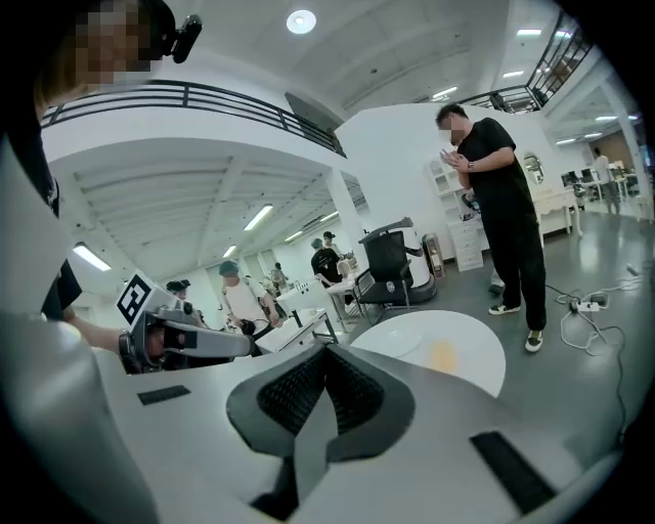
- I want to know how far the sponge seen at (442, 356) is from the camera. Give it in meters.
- 0.311 meters
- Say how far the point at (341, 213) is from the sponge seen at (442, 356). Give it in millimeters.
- 2494 millimeters
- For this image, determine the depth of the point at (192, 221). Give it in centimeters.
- 238.0 centimeters
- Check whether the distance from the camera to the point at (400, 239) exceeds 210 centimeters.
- No
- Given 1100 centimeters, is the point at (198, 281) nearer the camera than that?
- Yes
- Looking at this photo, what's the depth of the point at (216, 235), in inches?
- 136.3 inches
